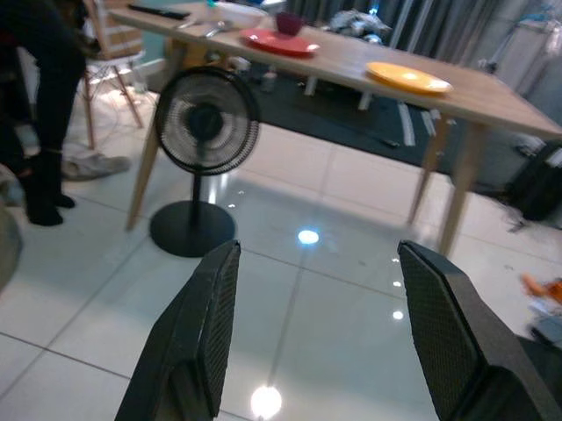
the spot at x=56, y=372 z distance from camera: 31.2 in.
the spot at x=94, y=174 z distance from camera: 54.2 in.
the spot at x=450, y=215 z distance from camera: 38.3 in.
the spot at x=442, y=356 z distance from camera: 3.1 in.
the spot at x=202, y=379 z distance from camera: 2.7 in.
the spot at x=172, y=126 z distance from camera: 38.7 in.
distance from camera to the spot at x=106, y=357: 32.8 in.
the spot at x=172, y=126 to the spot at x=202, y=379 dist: 38.9 in.
